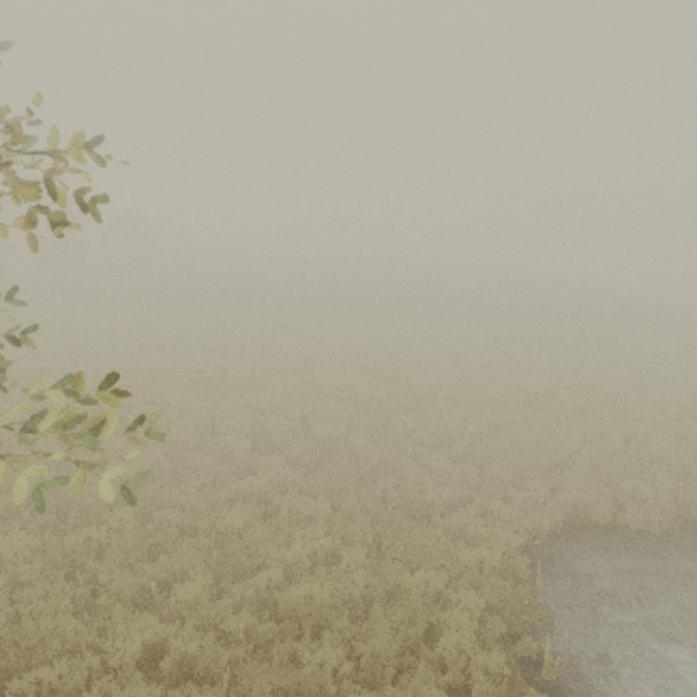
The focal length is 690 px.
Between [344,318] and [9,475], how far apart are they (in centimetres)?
1504

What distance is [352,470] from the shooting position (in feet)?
42.1

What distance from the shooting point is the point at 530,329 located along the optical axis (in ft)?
88.6

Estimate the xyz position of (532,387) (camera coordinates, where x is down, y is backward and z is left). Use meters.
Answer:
(0.99, -19.64, -5.18)

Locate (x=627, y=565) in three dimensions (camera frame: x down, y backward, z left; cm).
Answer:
(341, -1156, -448)

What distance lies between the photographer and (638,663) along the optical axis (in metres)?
9.34

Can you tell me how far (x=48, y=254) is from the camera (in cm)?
3205

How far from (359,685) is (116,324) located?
55.7ft

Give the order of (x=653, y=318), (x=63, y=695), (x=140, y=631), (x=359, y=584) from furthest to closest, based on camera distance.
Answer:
(x=653, y=318) > (x=359, y=584) > (x=140, y=631) > (x=63, y=695)

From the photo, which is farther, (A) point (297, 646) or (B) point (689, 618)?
(B) point (689, 618)

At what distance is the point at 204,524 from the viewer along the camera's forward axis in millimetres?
11072

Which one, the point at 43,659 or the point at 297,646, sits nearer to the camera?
the point at 43,659

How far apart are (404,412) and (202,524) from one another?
22.3ft

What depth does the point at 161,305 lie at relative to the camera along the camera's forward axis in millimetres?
27705

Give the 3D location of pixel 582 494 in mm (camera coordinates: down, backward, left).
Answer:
(2615, -13093, -4303)

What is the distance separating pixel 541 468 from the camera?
14.4m

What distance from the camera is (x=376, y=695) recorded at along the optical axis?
778cm

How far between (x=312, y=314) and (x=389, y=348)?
5.59m

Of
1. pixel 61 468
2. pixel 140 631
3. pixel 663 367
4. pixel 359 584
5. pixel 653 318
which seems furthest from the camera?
pixel 653 318

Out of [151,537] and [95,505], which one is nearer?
[151,537]

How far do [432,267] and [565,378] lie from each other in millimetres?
24781
